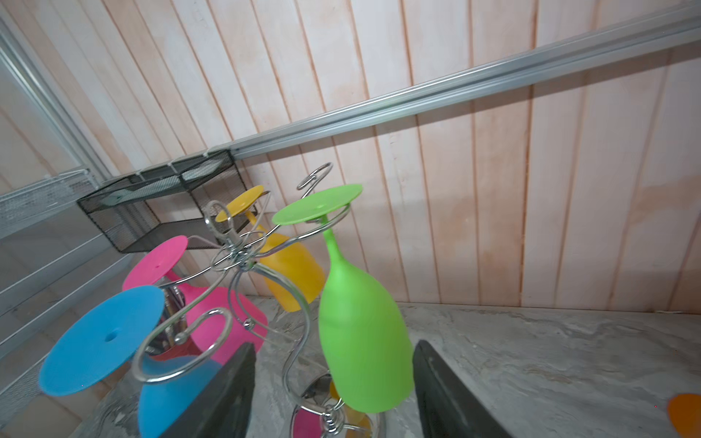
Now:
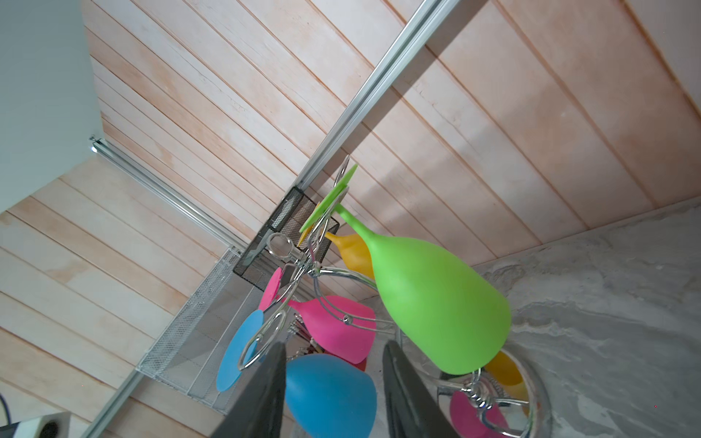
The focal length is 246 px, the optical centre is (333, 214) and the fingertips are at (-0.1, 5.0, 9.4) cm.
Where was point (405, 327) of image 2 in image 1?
[330, 357]
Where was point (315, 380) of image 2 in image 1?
[195, 389]
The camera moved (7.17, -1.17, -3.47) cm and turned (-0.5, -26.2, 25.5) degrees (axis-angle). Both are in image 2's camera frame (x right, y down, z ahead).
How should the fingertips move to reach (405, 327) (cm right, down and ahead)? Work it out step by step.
In image 1: (330, 357)
Lens distortion: small
Corrected for the turn = (330, 357) rotated by (0.5, 26.2, -25.5) degrees = (523, 337)
Disparity in x = 523 - 405 = 118 px
Pixels from centre = 523 - 333 = 190 px
Depth = (focal length * move right - pixels from centre * move ahead) / disparity = (246 * 7.17 - 190 * (-3.47)) / 118 = (1763.82 - (-659.3)) / 118 = 2423.12 / 118 = 20.5 cm
Right of the camera ~ 6.0 cm
Down from the camera ~ 8.9 cm
Offset = (right, down, depth) - fingertips = (6.0, 8.9, 20.5) - (-0.1, 5.0, 9.4) = (6.1, 3.9, 11.1) cm
Is that point where the fingertips would close? no
